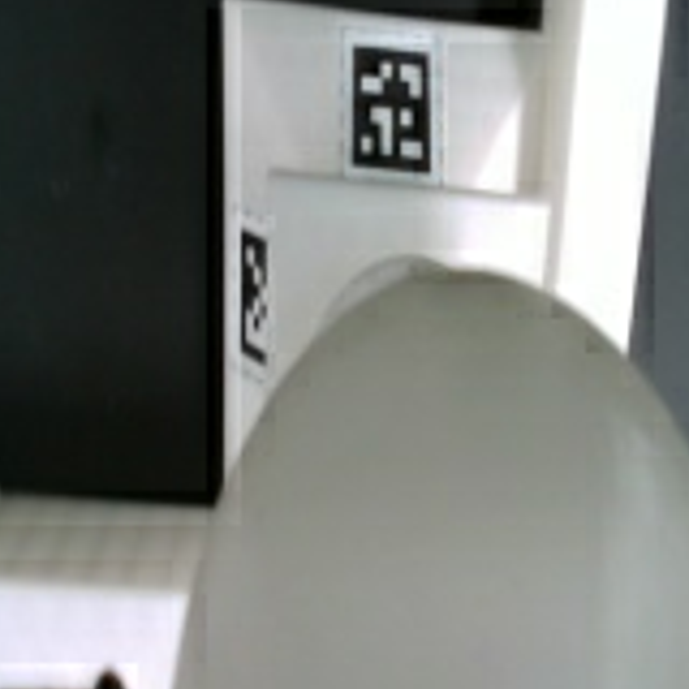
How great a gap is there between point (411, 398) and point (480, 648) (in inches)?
0.63

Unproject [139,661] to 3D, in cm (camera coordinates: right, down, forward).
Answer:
(-5.3, 4.7, 18.1)

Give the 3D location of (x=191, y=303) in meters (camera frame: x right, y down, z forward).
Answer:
(-0.044, -0.007, 0.199)

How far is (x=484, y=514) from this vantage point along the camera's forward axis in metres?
0.07

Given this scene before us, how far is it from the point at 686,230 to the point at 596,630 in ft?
0.52

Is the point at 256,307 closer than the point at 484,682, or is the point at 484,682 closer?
the point at 484,682

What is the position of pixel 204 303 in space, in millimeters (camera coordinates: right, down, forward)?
(-40, -7, 199)

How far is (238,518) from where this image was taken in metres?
0.07

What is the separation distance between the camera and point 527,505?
69 mm

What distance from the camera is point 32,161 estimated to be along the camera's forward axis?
191 millimetres

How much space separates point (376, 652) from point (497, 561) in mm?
13

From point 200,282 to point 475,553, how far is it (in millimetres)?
142

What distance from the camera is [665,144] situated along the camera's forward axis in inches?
7.71

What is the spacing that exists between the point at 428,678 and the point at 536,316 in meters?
0.02

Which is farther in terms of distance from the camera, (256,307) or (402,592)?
(256,307)

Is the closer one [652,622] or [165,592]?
[652,622]

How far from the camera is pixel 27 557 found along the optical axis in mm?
185

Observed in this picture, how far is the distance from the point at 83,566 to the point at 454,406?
0.14m

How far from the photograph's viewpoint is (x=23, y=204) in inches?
7.58

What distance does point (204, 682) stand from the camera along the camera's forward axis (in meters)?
0.07

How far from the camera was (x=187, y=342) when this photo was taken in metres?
0.20
